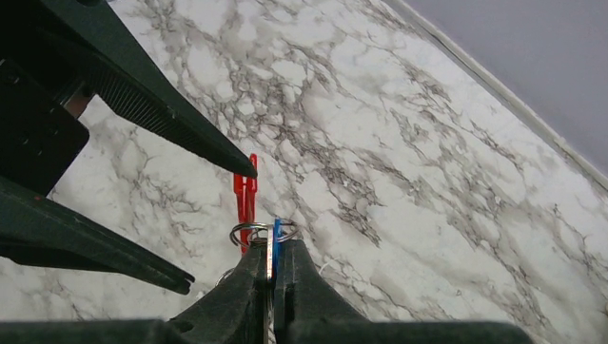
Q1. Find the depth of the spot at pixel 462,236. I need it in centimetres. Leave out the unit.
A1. 50.7

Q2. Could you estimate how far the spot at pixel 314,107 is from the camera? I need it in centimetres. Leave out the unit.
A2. 58.7

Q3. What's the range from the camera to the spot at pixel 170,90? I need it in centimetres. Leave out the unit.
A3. 13.9

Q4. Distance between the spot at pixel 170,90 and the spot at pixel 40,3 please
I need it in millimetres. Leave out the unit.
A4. 43

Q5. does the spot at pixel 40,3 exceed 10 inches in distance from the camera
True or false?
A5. False.

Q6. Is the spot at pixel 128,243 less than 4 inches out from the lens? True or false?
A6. False.

